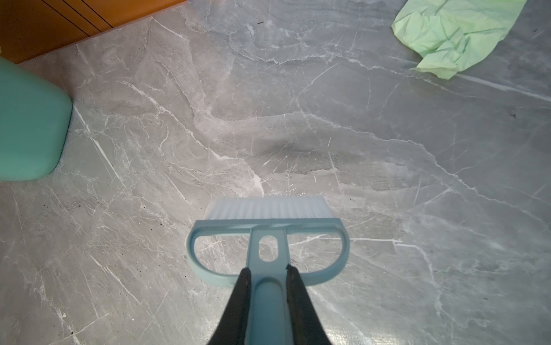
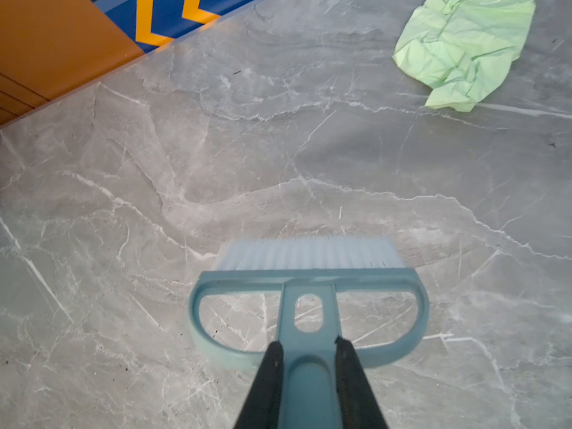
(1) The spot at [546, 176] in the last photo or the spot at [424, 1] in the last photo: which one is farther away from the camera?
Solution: spot at [424, 1] in the last photo
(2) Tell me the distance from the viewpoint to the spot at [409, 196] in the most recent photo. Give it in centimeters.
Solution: 25.0
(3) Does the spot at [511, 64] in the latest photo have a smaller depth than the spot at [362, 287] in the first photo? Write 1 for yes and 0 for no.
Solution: 0
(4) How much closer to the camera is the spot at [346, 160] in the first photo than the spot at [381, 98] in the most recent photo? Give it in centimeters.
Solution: 4.3
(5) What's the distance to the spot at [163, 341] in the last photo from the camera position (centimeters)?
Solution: 31.1
